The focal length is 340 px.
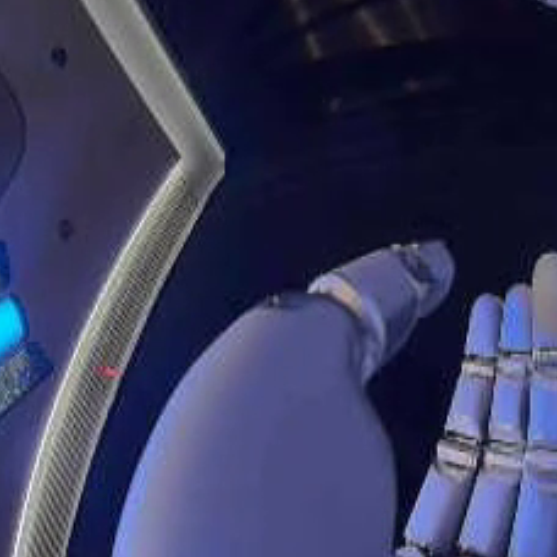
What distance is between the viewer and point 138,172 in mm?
1553

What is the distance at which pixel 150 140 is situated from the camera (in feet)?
5.243

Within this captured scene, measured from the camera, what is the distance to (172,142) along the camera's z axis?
167.8 cm

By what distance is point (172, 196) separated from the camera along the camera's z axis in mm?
1642
